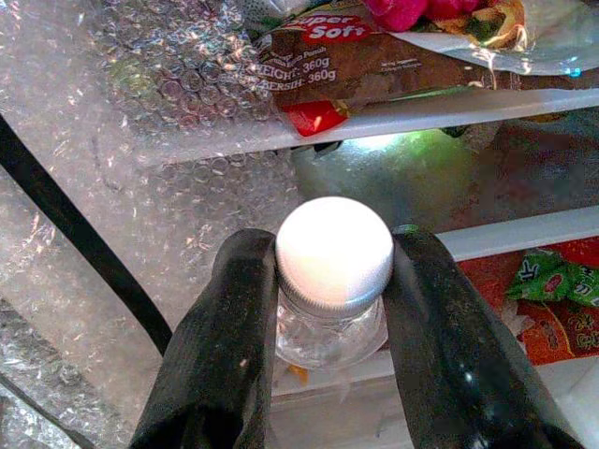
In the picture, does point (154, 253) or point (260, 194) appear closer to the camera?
point (154, 253)

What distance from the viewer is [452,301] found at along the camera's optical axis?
6.7 cm

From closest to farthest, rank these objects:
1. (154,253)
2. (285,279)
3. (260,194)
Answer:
1. (285,279)
2. (154,253)
3. (260,194)

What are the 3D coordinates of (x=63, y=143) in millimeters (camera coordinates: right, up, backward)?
(-97, 31, -153)

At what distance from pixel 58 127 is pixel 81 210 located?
0.034 m

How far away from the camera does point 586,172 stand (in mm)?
471

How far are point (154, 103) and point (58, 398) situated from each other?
0.522 ft

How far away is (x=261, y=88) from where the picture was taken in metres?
0.229

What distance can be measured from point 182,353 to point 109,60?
0.552 ft

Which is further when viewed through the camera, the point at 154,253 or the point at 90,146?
the point at 154,253

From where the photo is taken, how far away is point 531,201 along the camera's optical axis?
0.441m

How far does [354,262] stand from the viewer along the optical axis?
8.6 centimetres

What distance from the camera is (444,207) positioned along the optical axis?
0.449 m

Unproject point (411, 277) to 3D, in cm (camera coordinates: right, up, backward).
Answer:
(2.2, -1.2, -7.6)

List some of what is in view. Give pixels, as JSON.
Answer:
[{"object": "small clear jar", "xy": [330, 323]}, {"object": "black cable", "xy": [66, 234]}]

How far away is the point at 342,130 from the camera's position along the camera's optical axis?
240mm

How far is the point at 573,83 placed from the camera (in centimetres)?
21.4

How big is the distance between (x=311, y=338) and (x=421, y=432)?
5.0cm
